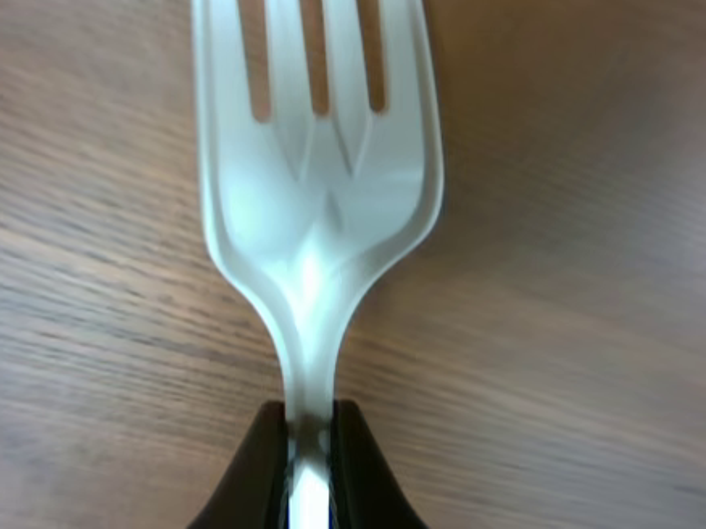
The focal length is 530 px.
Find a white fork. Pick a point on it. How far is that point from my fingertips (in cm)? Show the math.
Where the fingertips would meet: pixel (308, 425), depth ≈ 9.5 cm
White fork: pixel (321, 184), depth ≈ 10.8 cm
Forward = object depth − fingertip depth = 10.8 − 9.5 = 1.3 cm
Right of the fingertips ≈ 0.3 cm
Down from the fingertips ≈ -4.5 cm
Total distance = √(forward² + right² + down²) = √(1.3² + 0.3² + (-4.5)²) = 4.7 cm
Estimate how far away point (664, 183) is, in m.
0.114
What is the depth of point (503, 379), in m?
0.134
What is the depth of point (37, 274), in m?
0.118
